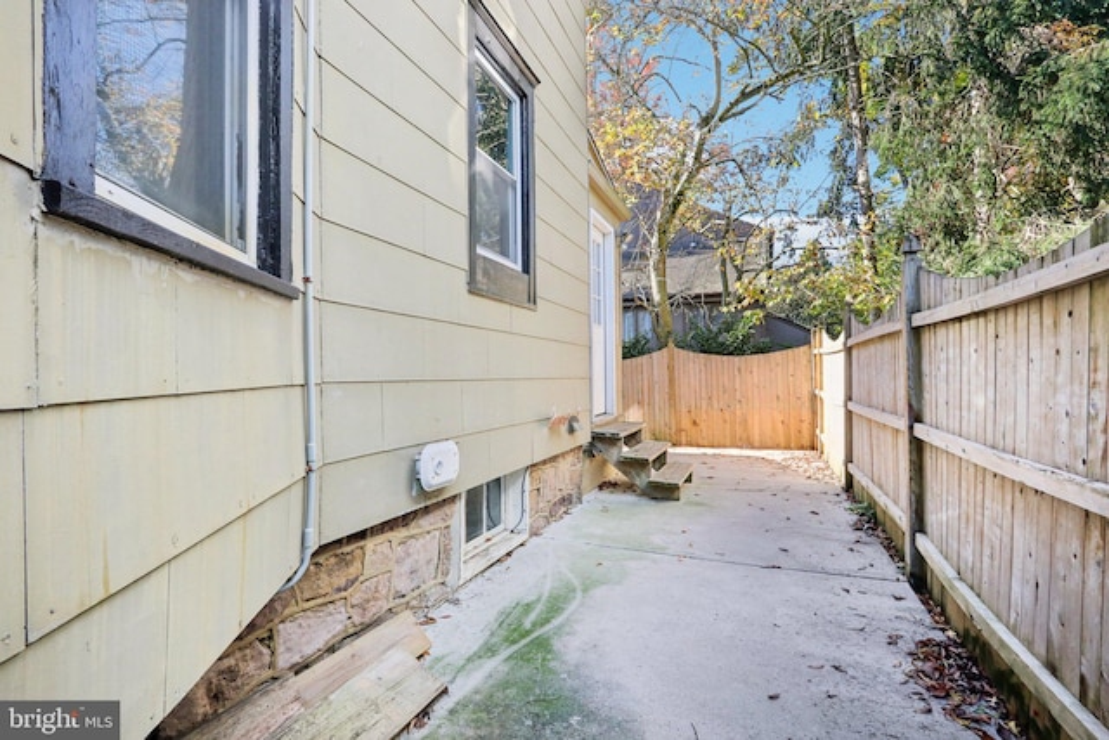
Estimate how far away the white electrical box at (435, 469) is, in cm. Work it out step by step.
Edges: (437, 441), (437, 490)
Physical span ~ 24.4 cm
Span in pixels = 490 - 441 = 49 px
Focal length ~ 570 px
Distance from the camera = focal length * physical span / span in pixels = 570 * 24.4 / 49 = 283.8 cm
